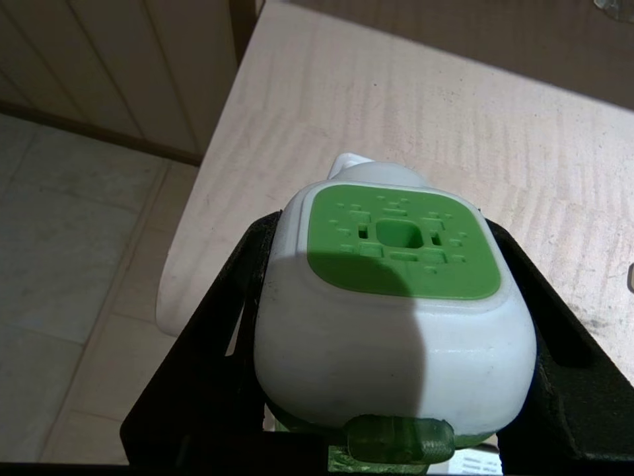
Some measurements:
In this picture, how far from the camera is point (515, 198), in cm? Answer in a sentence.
That's 25.3 cm.
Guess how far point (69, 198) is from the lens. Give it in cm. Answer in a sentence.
Its depth is about 104.3 cm.
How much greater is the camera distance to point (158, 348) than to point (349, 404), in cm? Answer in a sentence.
It's 88.9 cm deeper.
